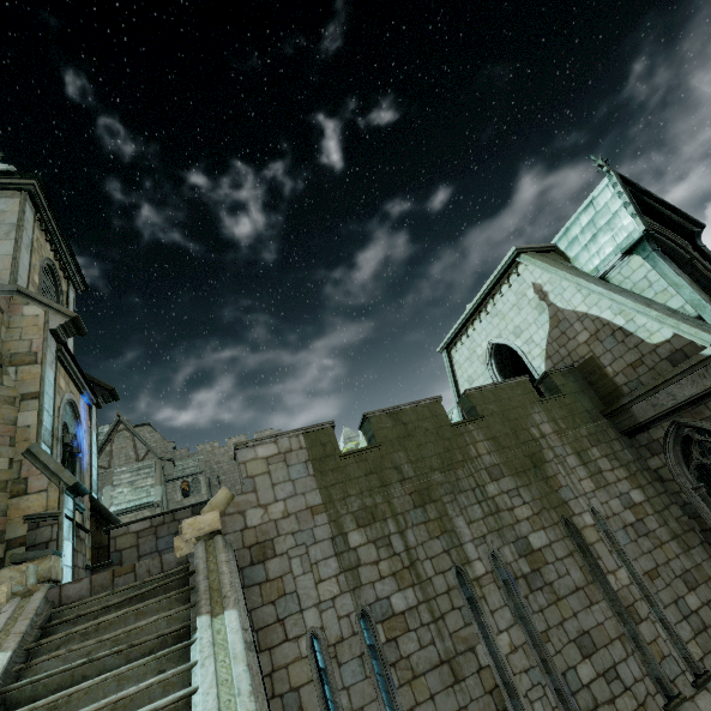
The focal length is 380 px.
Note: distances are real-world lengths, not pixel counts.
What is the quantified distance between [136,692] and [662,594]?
10760 millimetres

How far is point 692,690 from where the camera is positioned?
8.10m

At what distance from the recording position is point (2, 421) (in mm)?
8517

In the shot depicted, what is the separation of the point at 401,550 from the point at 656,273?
10066 mm

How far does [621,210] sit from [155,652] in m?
15.0

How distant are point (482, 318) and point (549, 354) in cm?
339

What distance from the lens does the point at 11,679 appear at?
485cm

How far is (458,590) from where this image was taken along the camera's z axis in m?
7.98

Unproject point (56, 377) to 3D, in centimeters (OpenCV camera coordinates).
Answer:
(-832, 60, 1053)

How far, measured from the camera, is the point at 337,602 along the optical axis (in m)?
7.32

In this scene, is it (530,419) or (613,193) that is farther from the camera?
(613,193)

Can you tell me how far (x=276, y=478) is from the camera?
8272 mm

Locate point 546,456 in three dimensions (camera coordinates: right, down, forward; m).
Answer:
(5.09, 2.69, 10.42)

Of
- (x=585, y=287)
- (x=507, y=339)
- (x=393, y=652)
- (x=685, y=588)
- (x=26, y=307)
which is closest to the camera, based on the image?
(x=393, y=652)

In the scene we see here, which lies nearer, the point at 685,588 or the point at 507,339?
the point at 685,588

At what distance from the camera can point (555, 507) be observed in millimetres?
9619

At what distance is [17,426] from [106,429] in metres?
36.8

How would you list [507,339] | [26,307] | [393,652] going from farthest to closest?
[507,339] > [26,307] > [393,652]

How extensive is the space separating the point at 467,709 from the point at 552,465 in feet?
18.7

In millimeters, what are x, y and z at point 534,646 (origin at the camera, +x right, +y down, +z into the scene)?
(3625, 5919, 7995)

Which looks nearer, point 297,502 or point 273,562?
point 273,562

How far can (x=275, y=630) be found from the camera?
22.4 ft

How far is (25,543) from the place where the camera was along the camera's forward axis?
7.61m
